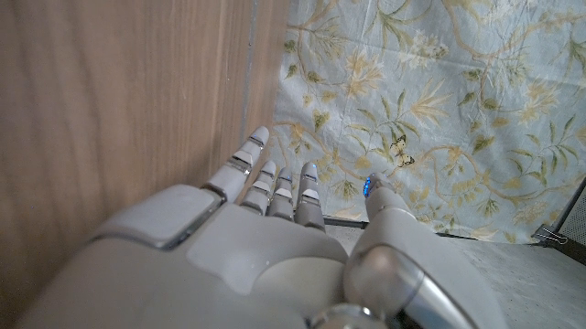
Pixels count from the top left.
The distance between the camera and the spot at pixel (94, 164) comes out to 82 mm.
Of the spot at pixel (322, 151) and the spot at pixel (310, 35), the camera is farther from the spot at pixel (322, 151).
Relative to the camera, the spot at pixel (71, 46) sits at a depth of 67 mm.
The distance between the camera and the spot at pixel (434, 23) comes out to 445 mm.
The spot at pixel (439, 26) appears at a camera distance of 445 mm.
